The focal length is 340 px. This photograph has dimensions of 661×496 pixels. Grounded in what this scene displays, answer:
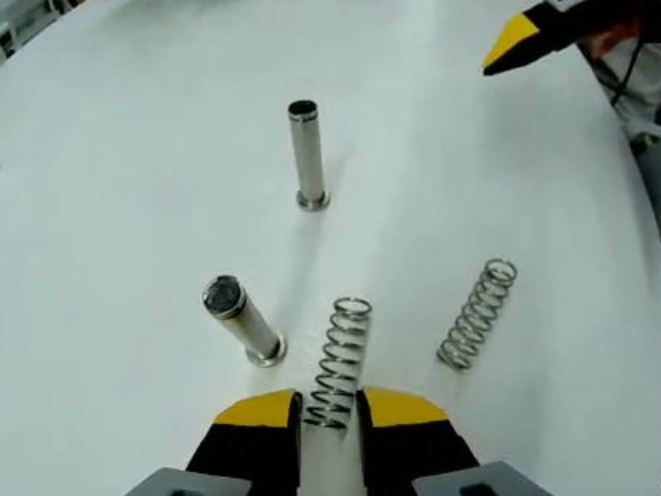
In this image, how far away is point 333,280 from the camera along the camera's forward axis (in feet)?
0.50

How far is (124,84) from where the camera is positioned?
0.26 m

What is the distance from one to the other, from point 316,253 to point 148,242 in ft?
0.30

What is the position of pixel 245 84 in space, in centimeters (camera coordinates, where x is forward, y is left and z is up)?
(23.8, 6.6, 12.7)

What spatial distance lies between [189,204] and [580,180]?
24.9cm

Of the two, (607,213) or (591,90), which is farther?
(591,90)

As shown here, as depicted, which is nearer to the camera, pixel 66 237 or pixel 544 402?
pixel 544 402

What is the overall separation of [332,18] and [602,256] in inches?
13.15

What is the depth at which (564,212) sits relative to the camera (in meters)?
0.17

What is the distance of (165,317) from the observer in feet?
0.47

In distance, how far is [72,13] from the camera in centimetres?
54.3

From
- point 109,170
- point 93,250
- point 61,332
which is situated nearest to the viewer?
point 61,332

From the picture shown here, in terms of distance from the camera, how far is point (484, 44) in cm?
27.8

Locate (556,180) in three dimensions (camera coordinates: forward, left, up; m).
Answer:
(0.182, -0.146, 0.042)

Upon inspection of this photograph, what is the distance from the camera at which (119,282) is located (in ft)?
0.50

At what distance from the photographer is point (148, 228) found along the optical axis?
171 millimetres

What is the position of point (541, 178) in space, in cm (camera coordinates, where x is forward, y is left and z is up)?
(18.2, -13.3, 4.3)

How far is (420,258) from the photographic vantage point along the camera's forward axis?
157mm

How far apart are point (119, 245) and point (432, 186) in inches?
7.02

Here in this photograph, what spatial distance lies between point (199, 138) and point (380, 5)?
11.33 inches

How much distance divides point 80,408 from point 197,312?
0.08 m

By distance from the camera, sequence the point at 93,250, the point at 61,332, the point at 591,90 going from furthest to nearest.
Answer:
the point at 591,90, the point at 93,250, the point at 61,332

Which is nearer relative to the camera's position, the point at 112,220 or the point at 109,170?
the point at 112,220
